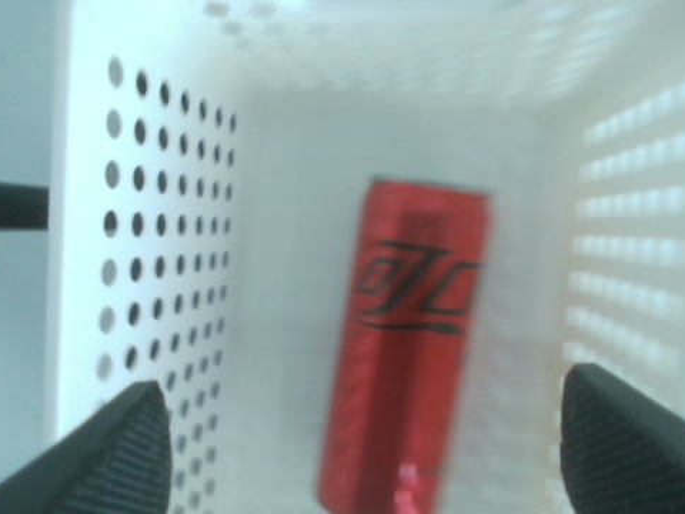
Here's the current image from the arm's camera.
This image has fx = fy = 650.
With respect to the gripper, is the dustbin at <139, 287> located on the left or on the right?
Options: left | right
left
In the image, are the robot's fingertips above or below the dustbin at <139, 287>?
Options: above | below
below
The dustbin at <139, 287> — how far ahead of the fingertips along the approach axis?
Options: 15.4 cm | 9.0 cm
9.0 cm
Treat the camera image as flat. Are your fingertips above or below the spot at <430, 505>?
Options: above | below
above
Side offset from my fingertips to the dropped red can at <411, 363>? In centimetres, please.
Right: 1.7 cm.
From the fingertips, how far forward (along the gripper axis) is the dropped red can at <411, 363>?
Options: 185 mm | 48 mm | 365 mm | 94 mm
94 mm
